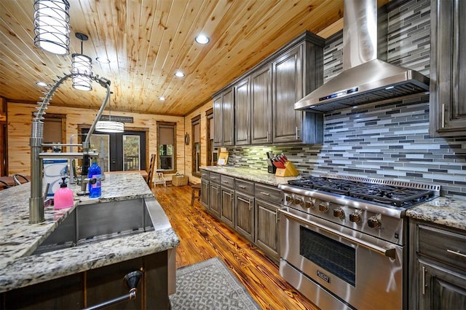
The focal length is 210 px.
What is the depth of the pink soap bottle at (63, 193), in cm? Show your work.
Edges: (63, 177), (63, 209)
Real span ≈ 17.6 cm
Apparent span = 209 - 177 = 32 px
Distance = focal length · real span / apparent span = 210 · 17.6 / 32 = 115.5 cm
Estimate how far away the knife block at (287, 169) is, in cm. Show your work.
Edges: (275, 173), (299, 173)
Real span ≈ 30.7 cm
Apparent span = 299 - 275 = 24 px
Distance = focal length · real span / apparent span = 210 · 30.7 / 24 = 268.6 cm
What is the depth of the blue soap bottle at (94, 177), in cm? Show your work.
Edges: (94, 160), (94, 198)
Real span ≈ 25.7 cm
Apparent span = 198 - 160 = 38 px
Distance = focal length · real span / apparent span = 210 · 25.7 / 38 = 142.0 cm
